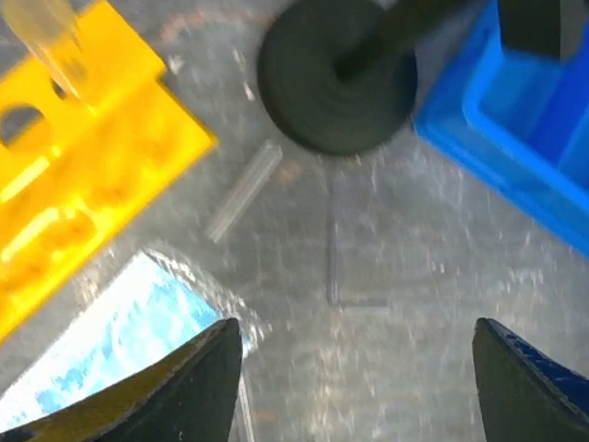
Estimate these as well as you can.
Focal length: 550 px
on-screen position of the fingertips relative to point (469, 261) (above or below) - below
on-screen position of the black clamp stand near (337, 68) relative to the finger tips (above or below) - above
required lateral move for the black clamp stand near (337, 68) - left
